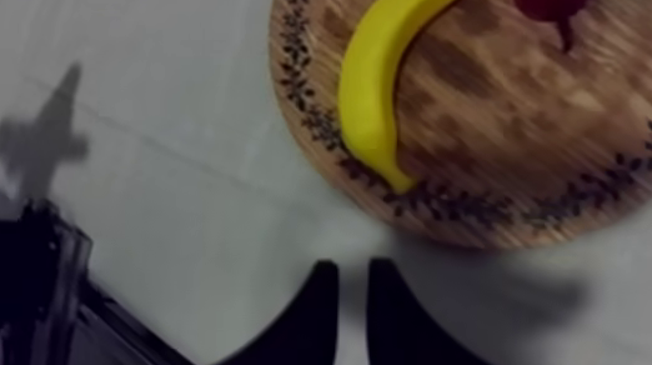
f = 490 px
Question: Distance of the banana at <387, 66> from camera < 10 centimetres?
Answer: No.

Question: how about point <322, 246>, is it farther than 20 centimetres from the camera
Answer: Yes.

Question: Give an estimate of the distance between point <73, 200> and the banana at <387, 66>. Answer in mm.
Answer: 316 millimetres.

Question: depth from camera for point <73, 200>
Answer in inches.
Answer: 16.2 inches.

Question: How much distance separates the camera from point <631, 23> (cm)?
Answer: 24.0 centimetres.

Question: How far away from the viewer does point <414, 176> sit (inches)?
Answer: 11.0 inches.

